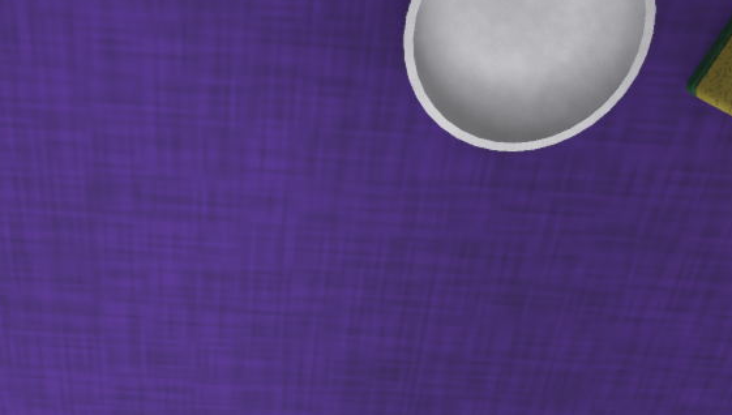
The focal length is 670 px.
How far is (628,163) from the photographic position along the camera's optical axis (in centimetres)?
27.8

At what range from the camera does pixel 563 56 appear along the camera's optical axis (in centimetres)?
25.0

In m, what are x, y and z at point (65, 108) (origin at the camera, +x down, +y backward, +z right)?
(-0.037, -0.245, -0.114)

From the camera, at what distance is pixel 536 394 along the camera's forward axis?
32.6 centimetres

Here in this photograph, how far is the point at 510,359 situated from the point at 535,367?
0.013m

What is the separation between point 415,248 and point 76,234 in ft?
0.463

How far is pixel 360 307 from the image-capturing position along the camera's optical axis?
296 millimetres

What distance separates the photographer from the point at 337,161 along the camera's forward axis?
0.265 meters

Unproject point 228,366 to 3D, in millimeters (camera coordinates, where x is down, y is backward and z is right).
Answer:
(72, -303, -63)

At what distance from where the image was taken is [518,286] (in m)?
0.298

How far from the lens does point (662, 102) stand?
0.268 m

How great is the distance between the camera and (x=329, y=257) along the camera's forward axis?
0.284 m
